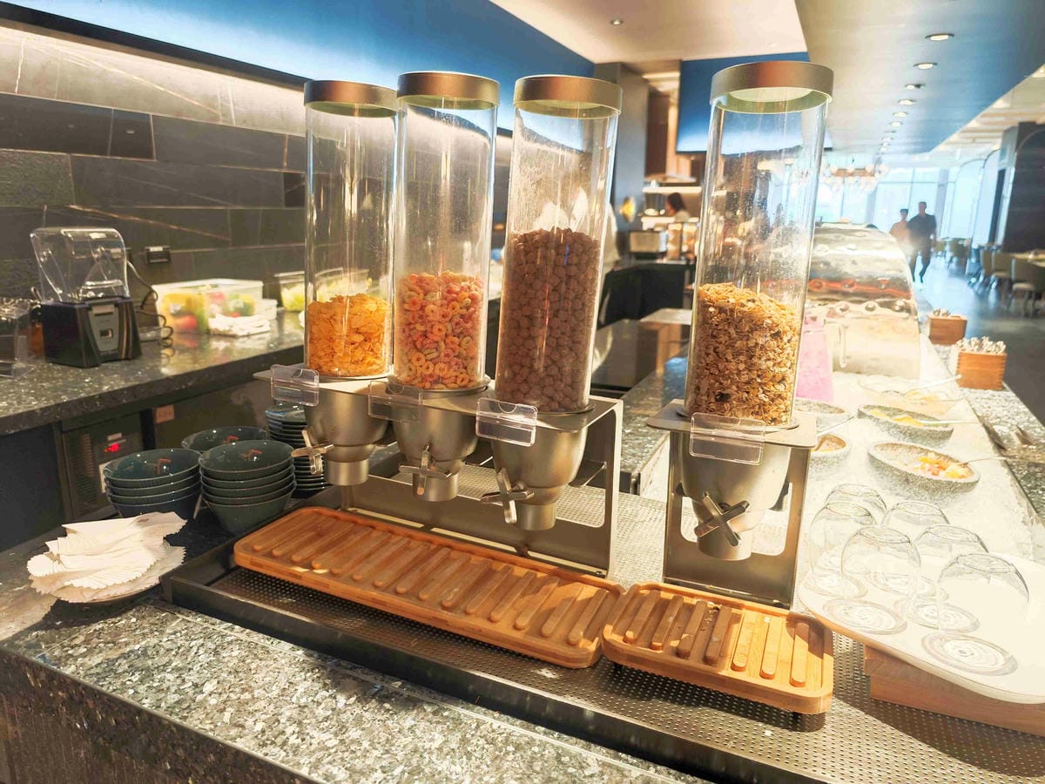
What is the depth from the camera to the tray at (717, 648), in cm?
79.0
